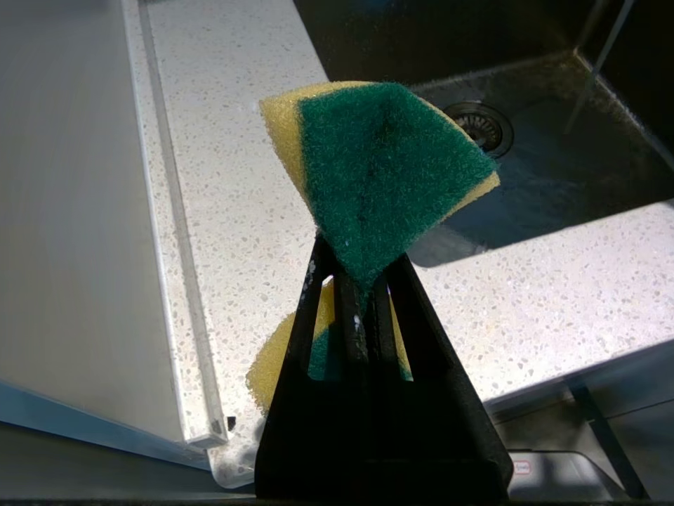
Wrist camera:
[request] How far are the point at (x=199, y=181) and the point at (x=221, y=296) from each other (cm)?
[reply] 11 cm
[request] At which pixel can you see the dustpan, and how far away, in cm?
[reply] Not visible
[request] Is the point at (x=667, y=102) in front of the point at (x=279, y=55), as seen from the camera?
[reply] No
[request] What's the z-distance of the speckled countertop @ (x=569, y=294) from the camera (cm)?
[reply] 33 cm
